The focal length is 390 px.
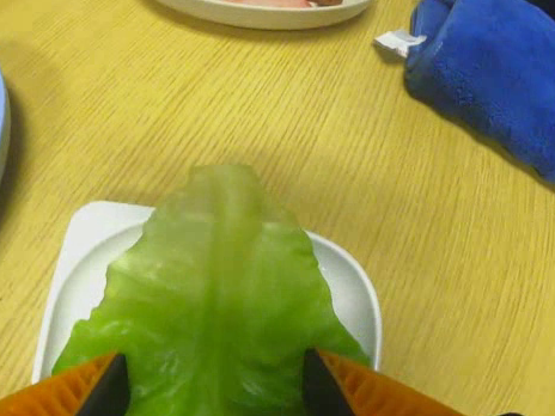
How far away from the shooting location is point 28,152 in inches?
6.96

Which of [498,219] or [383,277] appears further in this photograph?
[498,219]

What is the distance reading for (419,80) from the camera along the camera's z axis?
23.5cm

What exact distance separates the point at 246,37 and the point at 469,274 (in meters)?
0.225

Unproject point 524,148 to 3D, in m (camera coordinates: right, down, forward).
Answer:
(0.179, -0.045, 0.230)

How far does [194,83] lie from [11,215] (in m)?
0.138

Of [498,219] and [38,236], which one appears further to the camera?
[498,219]

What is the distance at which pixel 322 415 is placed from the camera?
0.381 ft

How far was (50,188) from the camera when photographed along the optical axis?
172 millimetres

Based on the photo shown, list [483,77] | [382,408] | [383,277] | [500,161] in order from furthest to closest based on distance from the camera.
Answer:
1. [500,161]
2. [483,77]
3. [383,277]
4. [382,408]

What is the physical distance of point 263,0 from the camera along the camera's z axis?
245 mm

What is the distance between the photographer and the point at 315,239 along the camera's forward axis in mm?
174

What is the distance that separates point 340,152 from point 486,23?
0.476 ft

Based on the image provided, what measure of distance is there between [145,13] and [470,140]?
10.15 inches

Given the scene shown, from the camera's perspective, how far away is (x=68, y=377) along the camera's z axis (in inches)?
4.15

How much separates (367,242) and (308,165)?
0.185 feet

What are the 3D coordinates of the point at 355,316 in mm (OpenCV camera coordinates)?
(38, 57, 171)

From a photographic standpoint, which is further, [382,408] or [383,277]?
[383,277]

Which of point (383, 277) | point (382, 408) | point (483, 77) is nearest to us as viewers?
point (382, 408)

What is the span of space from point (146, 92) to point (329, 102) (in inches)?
4.39

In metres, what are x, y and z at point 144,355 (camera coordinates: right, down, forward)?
(-0.049, 0.066, 0.132)

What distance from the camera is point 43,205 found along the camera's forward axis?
0.549 ft

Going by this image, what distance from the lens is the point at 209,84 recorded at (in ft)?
0.721
